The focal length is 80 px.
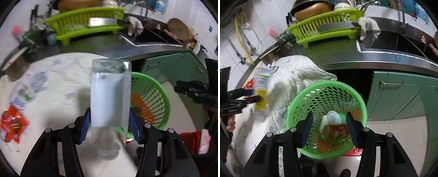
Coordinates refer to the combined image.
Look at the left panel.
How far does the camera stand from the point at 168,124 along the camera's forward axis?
2.908 feet

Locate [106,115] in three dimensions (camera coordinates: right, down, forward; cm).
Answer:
(-0.4, 3.4, 10.3)

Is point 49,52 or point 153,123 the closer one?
point 153,123

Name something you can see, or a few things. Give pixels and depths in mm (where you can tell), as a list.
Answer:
- clear plastic bottle (110, 98)
- green basket (162, 95): 311 mm

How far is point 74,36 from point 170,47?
0.640 meters

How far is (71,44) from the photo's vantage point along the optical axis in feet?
1.155

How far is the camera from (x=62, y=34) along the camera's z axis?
0.979 feet

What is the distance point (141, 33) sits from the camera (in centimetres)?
39.6

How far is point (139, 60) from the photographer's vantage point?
16.41 inches

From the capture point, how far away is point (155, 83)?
331 millimetres

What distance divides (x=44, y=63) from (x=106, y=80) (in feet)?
1.058

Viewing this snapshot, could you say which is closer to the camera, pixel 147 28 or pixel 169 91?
pixel 147 28

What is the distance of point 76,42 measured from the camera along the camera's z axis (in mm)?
361

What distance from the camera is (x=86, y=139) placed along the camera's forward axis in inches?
5.75

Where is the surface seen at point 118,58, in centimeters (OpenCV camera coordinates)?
(3.4, -11.0, 30.1)

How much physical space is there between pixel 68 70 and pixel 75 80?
5.1 cm

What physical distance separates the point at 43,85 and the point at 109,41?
0.356m

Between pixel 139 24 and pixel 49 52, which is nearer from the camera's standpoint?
pixel 49 52
